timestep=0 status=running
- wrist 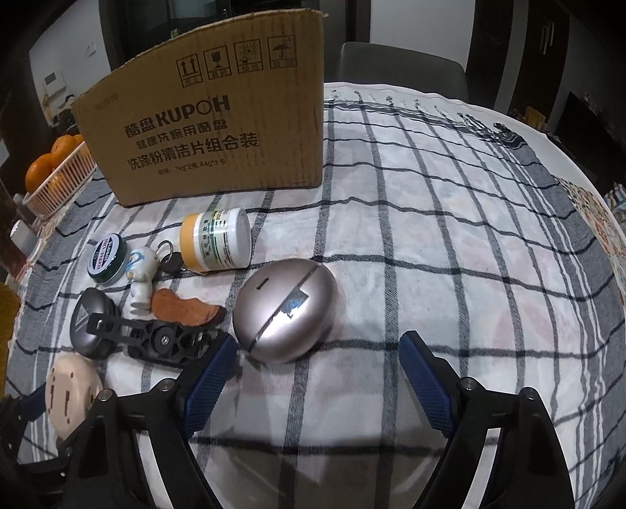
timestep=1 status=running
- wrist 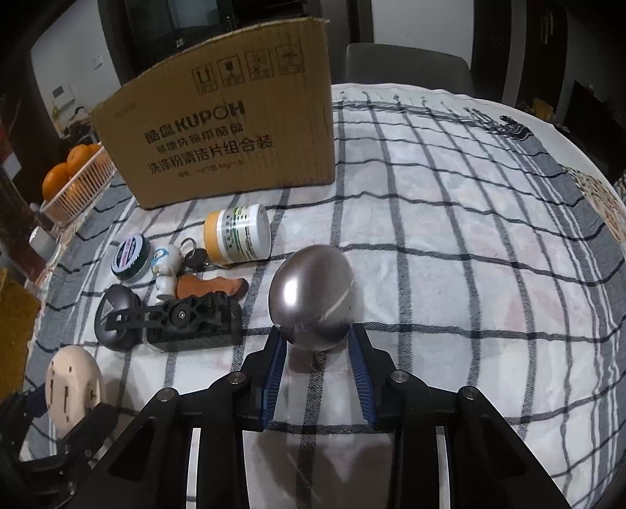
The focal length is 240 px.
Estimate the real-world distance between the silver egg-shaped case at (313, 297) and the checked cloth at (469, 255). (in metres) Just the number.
0.128

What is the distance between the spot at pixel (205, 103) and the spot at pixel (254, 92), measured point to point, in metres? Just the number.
0.041

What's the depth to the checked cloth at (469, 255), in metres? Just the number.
0.156

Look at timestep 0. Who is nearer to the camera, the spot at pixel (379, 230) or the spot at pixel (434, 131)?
spot at pixel (379, 230)

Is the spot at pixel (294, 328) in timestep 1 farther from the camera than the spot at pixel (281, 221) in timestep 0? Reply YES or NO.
NO

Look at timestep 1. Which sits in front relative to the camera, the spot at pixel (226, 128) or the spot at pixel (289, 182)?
spot at pixel (226, 128)

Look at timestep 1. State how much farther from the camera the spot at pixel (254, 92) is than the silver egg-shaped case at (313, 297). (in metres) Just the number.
0.022

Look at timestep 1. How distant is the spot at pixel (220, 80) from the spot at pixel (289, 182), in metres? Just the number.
0.112

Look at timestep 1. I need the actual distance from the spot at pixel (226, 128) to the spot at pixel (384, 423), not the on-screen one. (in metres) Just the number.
0.205

